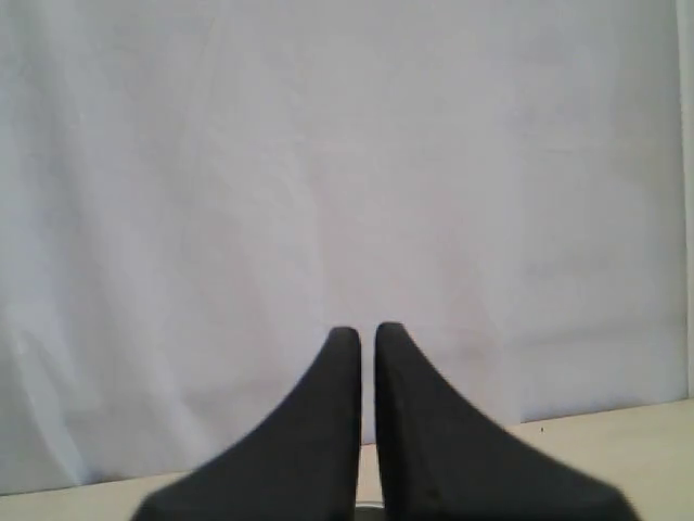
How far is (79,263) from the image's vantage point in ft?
2.392

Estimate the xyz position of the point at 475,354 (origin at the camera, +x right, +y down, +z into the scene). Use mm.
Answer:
(176, 157, 729)

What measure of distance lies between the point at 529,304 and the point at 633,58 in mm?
319

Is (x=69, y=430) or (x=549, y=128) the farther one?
(x=69, y=430)

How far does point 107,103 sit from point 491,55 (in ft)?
1.540

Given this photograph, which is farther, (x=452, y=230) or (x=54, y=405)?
(x=54, y=405)

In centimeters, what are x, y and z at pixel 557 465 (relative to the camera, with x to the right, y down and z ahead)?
(2.5, 2.6, 6.3)

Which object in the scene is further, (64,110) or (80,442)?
(80,442)

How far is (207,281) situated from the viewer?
28.50 inches

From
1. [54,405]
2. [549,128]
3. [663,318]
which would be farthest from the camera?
[54,405]

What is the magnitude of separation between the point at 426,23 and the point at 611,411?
21.92 inches

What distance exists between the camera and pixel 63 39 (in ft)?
2.114

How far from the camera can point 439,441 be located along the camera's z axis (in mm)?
69

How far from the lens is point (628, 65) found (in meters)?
0.625

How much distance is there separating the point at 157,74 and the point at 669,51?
60.1 centimetres

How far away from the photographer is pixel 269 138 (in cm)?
67.0

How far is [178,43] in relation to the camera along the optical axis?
642 millimetres

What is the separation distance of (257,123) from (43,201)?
30.4cm

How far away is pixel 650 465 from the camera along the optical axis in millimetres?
602

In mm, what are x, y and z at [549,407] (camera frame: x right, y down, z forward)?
(280, 231, 740)

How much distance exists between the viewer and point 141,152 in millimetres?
683

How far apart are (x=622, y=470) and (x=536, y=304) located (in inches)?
8.24

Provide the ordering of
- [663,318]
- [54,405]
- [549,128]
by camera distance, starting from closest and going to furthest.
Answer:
[549,128], [663,318], [54,405]
